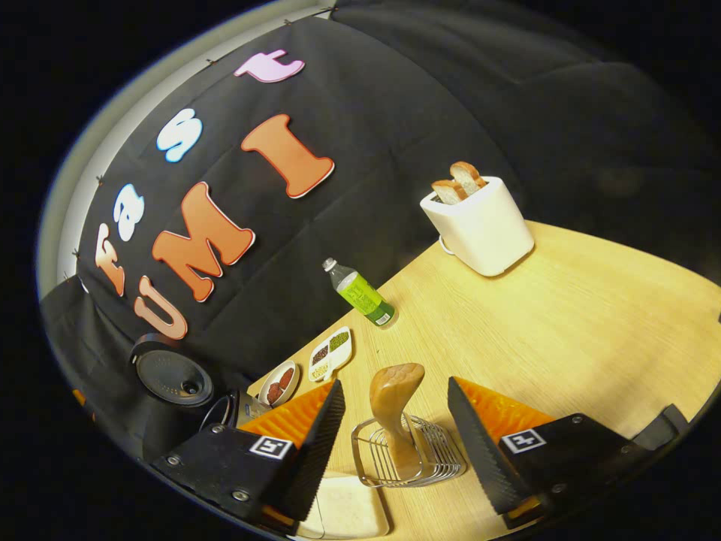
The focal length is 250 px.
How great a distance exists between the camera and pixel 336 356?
1.847 ft

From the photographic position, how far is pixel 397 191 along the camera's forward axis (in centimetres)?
69.0

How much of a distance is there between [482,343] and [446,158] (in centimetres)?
64.2

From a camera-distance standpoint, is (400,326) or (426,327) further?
(400,326)

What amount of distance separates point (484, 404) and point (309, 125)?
799 millimetres

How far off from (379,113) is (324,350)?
81.7cm

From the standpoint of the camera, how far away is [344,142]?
62.6 cm

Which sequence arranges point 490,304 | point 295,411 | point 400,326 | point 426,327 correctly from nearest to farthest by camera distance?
point 295,411 → point 490,304 → point 426,327 → point 400,326

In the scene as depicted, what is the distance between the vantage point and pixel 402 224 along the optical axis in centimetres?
72.7

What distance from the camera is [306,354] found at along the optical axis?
75.5cm

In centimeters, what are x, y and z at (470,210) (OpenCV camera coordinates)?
(16.2, -10.3, 32.2)

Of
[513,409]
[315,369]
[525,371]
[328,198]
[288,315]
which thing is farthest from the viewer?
[288,315]

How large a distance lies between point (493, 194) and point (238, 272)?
2.485 ft

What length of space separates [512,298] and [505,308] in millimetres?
22

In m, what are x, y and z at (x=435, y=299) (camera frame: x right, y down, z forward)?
(0.159, 0.069, 0.486)

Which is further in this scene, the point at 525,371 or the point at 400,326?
the point at 400,326

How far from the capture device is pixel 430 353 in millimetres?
367

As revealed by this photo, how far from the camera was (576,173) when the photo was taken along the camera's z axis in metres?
0.41

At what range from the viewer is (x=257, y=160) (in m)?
0.62

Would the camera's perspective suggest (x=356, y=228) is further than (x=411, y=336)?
Yes

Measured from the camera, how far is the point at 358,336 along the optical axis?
59.6 centimetres

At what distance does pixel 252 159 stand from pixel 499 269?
0.74m

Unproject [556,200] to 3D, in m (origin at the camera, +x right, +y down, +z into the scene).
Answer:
(0.625, -0.268, 0.557)
